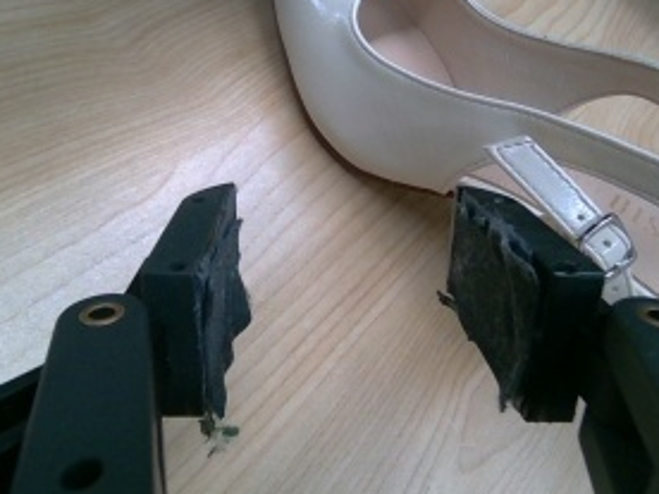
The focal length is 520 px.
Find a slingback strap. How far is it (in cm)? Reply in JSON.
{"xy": [593, 230], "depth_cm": 12.0}
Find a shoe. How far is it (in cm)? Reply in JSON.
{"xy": [428, 82], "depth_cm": 15.4}
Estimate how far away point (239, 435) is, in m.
0.140
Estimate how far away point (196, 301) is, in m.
0.076
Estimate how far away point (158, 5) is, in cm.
19.4
